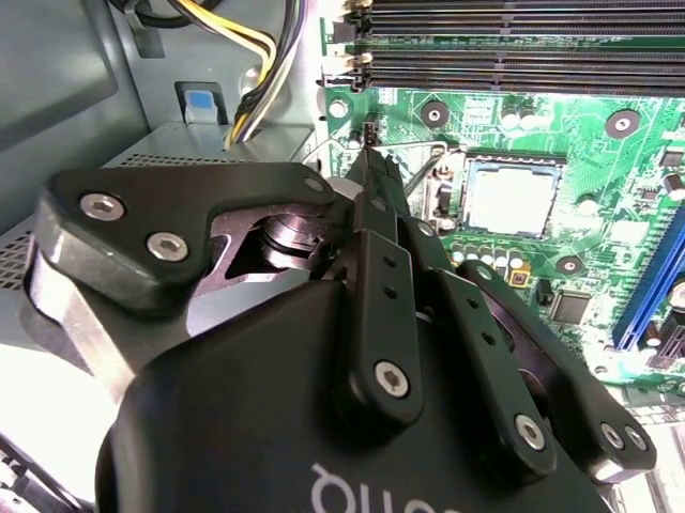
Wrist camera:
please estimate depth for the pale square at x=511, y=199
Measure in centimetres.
19.6 centimetres
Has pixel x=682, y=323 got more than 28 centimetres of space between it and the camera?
No
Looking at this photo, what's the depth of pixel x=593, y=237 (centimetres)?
20.5 centimetres
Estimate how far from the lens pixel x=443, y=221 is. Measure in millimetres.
217 millimetres
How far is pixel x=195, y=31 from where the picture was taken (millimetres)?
200 millimetres
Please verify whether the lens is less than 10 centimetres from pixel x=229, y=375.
Yes
